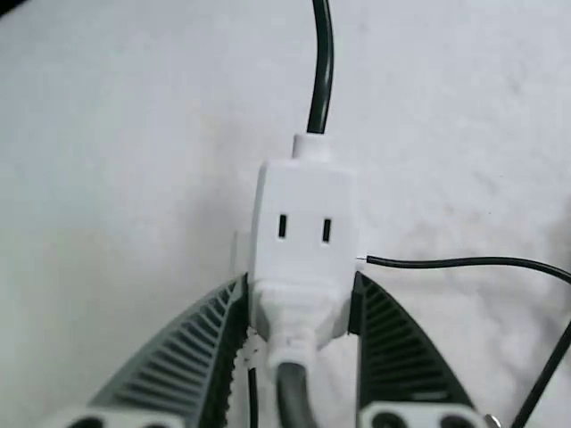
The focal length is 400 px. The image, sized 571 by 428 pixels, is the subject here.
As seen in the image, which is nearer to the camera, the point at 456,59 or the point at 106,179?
the point at 456,59

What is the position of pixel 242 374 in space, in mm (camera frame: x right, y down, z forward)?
(-14, 69, 169)

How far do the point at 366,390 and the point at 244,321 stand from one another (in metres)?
0.042

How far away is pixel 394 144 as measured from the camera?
0.532 feet

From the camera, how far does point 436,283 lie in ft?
0.526

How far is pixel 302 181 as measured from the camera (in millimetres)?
108

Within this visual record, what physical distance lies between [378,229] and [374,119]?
4.5 centimetres

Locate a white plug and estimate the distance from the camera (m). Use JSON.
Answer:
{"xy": [291, 333], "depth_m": 0.092}

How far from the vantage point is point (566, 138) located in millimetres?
152

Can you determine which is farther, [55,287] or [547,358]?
[55,287]

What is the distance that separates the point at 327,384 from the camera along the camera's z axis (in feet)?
0.536

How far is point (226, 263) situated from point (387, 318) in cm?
8.9

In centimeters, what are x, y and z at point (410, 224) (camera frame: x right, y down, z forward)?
(5.3, 0.6, 16.1)

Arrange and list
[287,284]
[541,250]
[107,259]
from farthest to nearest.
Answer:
[107,259] → [541,250] → [287,284]

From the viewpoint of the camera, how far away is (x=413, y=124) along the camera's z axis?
0.161 m

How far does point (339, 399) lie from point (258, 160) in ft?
0.336

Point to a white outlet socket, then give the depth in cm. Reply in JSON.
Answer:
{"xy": [303, 228], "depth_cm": 10.7}

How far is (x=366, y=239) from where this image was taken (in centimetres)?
16.4

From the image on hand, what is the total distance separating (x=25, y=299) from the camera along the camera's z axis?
0.613 ft
